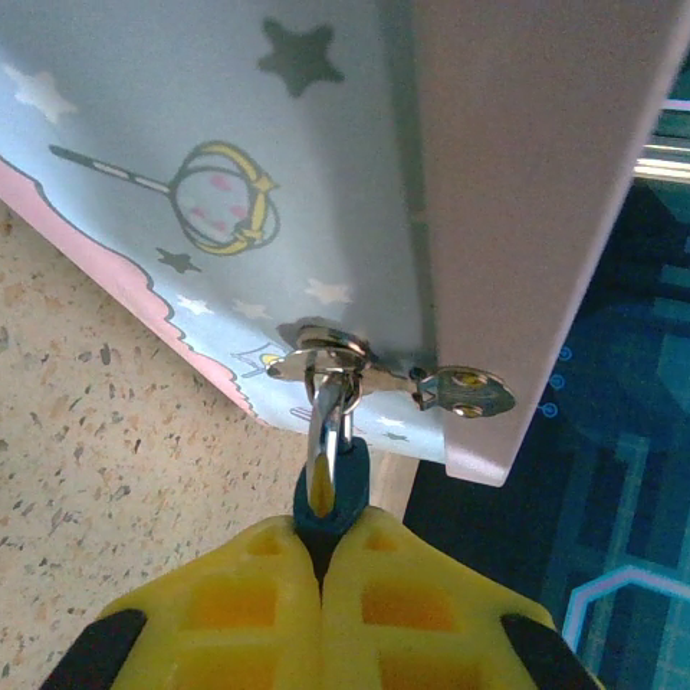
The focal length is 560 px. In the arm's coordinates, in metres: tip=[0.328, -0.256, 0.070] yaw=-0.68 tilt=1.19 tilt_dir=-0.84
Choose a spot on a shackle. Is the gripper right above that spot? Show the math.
Shackle: pixel (324, 417)
Where the gripper would land: (48, 450)
Error right in the image ~ 0.006 m
Error up in the image ~ 0.024 m
Image right, in the arm's axes = (cos(yaw), sin(yaw)) = (cos(-0.68), sin(-0.68)) = (0.778, -0.629)
Image up, in the arm's axes = (-sin(yaw), cos(yaw)) = (0.629, 0.778)
Move = error right * image right + error up * image up = 0.006 * (0.778, -0.629) + 0.024 * (0.629, 0.778) = (0.020, 0.015) m
Target = tip + move = (0.328, -0.256) + (0.020, 0.015) = (0.348, -0.241) m
Length of the move = sqrt(0.020**2 + 0.015**2) = 0.025 m
Lined up (within 0.02 m)? 0.025 >= 0.02, so no
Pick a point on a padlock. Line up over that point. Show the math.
Padlock: pixel (329, 496)
Where the gripper would land: (48, 450)
Error right in the image ~ -0.001 m
Error up in the image ~ 0.016 m (measured parallel to the ground, though from here the point appears below the landing spot)
Image right, in the arm's axes = (cos(yaw), sin(yaw)) = (cos(-0.68), sin(-0.68)) = (0.778, -0.629)
Image up, in the arm's axes = (-sin(yaw), cos(yaw)) = (0.629, 0.778)
Move = error right * image right + error up * image up = -0.001 * (0.778, -0.629) + 0.016 * (0.629, 0.778) = (0.009, 0.013) m
Target = tip + move = (0.328, -0.256) + (0.009, 0.013) = (0.337, -0.243) m
Length of the move = sqrt(0.009**2 + 0.013**2) = 0.016 m
Already lined up (within 0.02 m)? 0.016 < 0.02, so yes
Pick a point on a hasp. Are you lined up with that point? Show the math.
Hasp: pixel (328, 350)
Where the gripper would land: (48, 450)
Error right in the image ~ 0.015 m
Error up in the image ~ 0.030 m
Image right, in the arm's axes = (cos(yaw), sin(yaw)) = (cos(-0.68), sin(-0.68)) = (0.778, -0.629)
Image up, in the arm's axes = (-sin(yaw), cos(yaw)) = (0.629, 0.778)
Move = error right * image right + error up * image up = 0.015 * (0.778, -0.629) + 0.030 * (0.629, 0.778) = (0.031, 0.014) m
Target = tip + move = (0.328, -0.256) + (0.031, 0.014) = (0.359, -0.242) m
Length of the move = sqrt(0.031**2 + 0.014**2) = 0.034 m
Lined up (within 0.02 m)? 0.034 >= 0.02, so no
